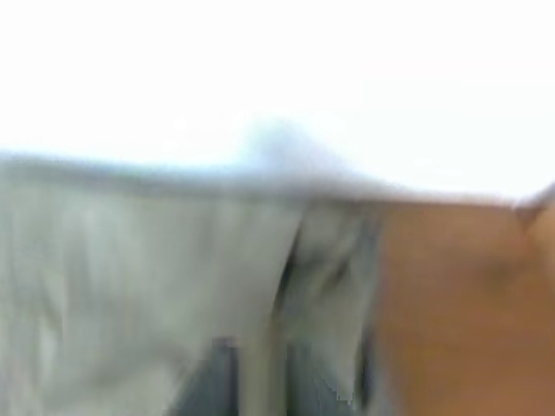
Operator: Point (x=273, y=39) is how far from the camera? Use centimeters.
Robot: Close to 32.9 cm.
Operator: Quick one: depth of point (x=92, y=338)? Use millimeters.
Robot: That's 264 mm.
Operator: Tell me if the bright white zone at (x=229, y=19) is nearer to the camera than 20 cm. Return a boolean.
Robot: False
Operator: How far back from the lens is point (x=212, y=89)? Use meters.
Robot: I'd estimate 0.356 m.
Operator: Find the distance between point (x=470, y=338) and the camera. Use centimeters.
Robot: Estimated at 39.7 cm.
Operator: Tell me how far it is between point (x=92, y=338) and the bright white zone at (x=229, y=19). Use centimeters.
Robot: About 20.4 cm apart.
